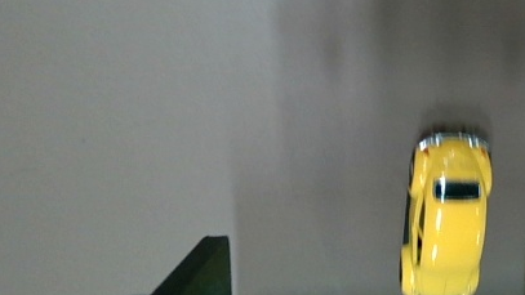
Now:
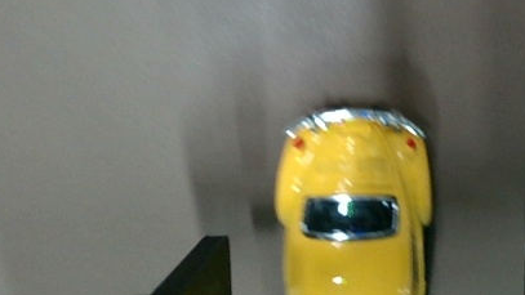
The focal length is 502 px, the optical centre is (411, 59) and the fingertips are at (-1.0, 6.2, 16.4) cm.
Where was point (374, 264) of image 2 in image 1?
[467, 216]
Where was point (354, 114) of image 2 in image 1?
[453, 134]
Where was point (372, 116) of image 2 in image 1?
[461, 136]
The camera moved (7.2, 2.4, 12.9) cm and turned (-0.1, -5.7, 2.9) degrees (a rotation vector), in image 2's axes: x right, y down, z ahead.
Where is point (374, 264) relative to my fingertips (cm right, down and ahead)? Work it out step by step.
Same point in image 1: (467, 216)
Lens distortion: small
Corrected for the turn = (467, 216) rotated by (0.1, 5.7, -2.9) degrees = (526, 213)
Disparity in x = 526 - 374 = 152 px
Pixels from centre = 526 - 411 = 115 px
Depth = (focal length · move right - pixels from centre · move ahead) / disparity = (502 · 7.2 - 115 · 12.9) / 152 = (3614.4 - 1483.5) / 152 = 2130.9 / 152 = 14.0 cm
Right of the camera = (x - centre x) · depth / focal length = (374 - 411) · 14.0 / 502 = -1.0 cm
Down from the camera = (y - centre y) · depth / focal length = (264 - 59) · 14.0 / 502 = 5.7 cm
Offset = (right, down, depth) - fingertips = (-1.0, 5.7, 14.0) - (-1.0, 6.2, 16.4) = (0.0, -0.5, -2.4) cm
Between the fingers? yes
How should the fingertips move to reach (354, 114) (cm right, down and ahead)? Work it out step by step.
Same point in image 1: (453, 134)
Lens distortion: small
Corrected for the turn = (453, 134) rotated by (0.1, 5.7, -2.9) degrees = (508, 131)
Disparity in x = 508 - 354 = 154 px
Pixels from centre = 508 - 411 = 97 px
Depth = (focal length · move right - pixels from centre · move ahead) / disparity = (502 · 7.2 - 97 · 12.9) / 154 = (3614.4 - 1251.3) / 154 = 2363.1 / 154 = 15.3 cm
Right of the camera = (x - centre x) · depth / focal length = (354 - 411) · 15.3 / 502 = -1.7 cm
Down from the camera = (y - centre y) · depth / focal length = (114 - 59) · 15.3 / 502 = 1.7 cm
Offset = (right, down, depth) - fingertips = (-1.7, 1.7, 15.3) - (-1.0, 6.2, 16.4) = (-0.7, -4.5, -1.1) cm
Between the fingers? no
